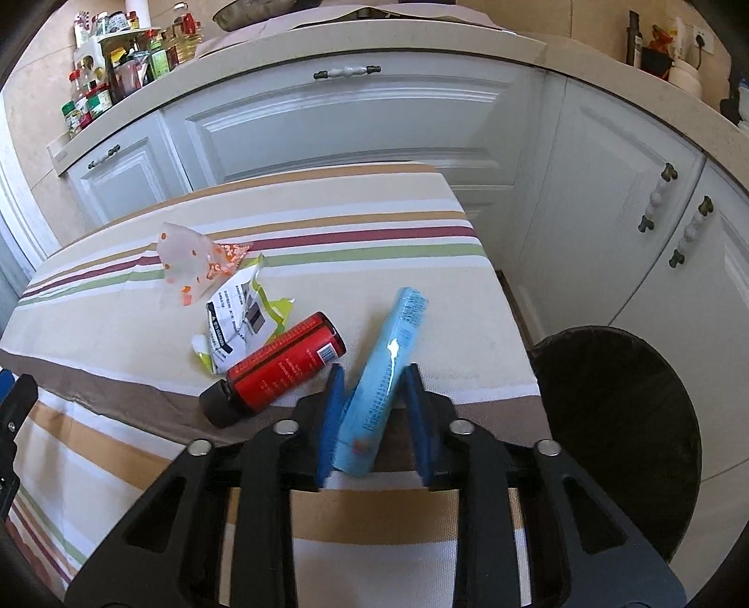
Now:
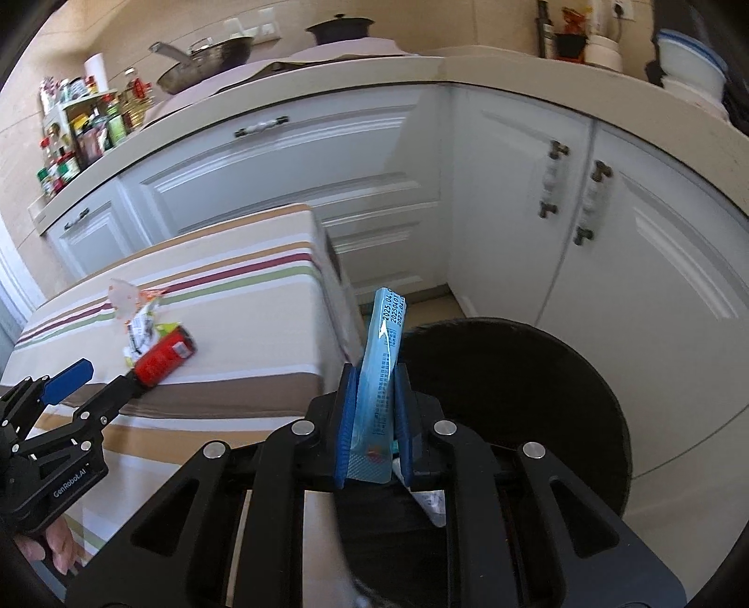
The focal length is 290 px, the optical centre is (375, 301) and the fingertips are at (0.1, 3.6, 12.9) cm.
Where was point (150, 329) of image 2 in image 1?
[254, 313]
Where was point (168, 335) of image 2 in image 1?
[305, 328]
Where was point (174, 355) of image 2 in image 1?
[316, 364]
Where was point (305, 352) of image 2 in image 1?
[525, 367]
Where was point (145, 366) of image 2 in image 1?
[259, 382]
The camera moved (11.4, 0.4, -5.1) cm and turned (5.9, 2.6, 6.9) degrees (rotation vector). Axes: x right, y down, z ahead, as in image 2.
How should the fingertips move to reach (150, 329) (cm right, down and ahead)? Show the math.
Same point in image 1: (254, 313)
Lens distortion: too large to triangulate
Depth ≈ 17.2 cm
Right of the camera ≈ -17.3 cm
Down from the camera ≈ 2.2 cm
From the fingertips = (right, down, depth) − fingertips = (-17.3, 2.2, 17.2) − (0.1, 3.6, 12.9) = (-17.4, -1.4, 4.3) cm
Between the fingers? no
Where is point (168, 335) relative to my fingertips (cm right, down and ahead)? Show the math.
Same point in image 1: (305, 328)
Lens distortion: too large to triangulate
Depth ≈ 16.8 cm
Right of the camera ≈ -14.8 cm
Down from the camera ≈ 2.4 cm
From the fingertips = (right, down, depth) − fingertips = (-14.8, 2.4, 16.8) − (0.1, 3.6, 12.9) = (-14.9, -1.2, 3.9) cm
Between the fingers? no
